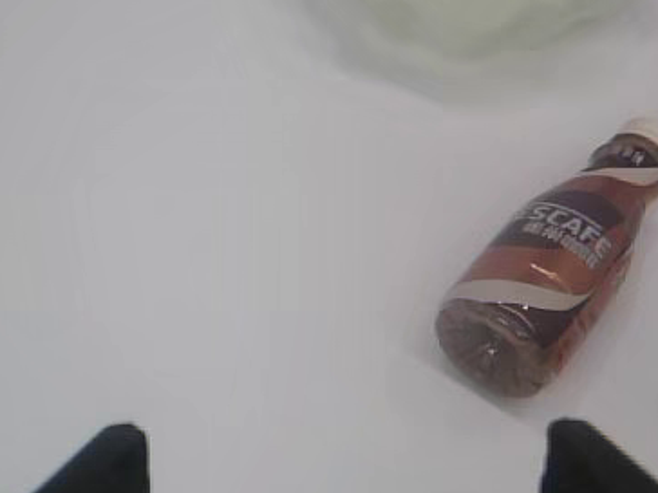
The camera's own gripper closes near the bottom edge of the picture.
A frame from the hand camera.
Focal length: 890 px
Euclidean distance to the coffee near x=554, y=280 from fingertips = 26.4 cm
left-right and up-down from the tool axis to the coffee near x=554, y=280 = right 8.9 cm, down 7.0 cm
